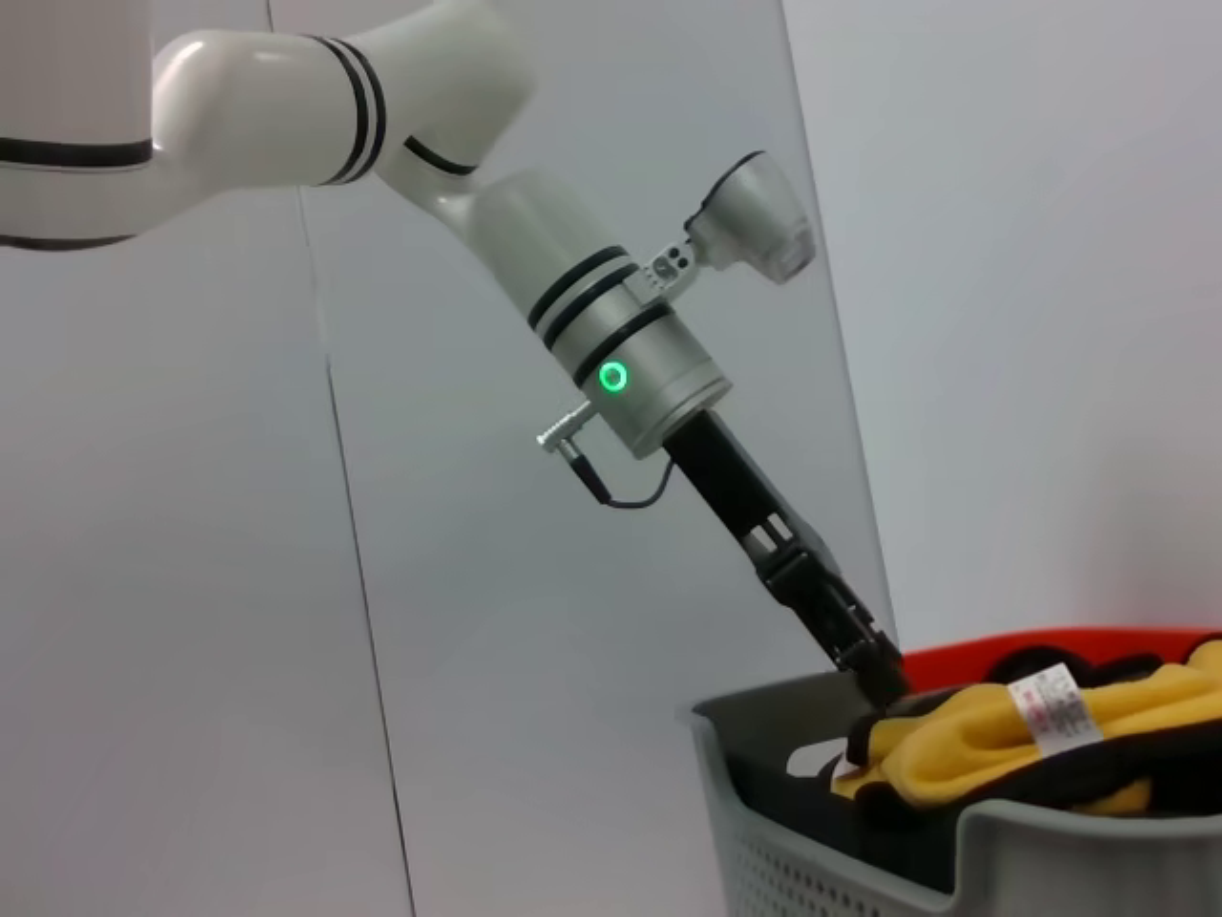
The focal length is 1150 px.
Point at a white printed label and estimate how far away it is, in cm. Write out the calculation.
Pixel: (1051, 709)
Endpoints: (1028, 725), (1081, 699)
Size in the image = √((1081 - 1028)² + (725 - 699)²) = 59 px
Physical size ≈ 2.2 cm
Depth = focal length · physical size / size in the image = 1150 · 2.2 / 59 = 42.9 cm
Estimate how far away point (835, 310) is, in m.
0.914
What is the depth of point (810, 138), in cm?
91.5
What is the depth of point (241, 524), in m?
0.755
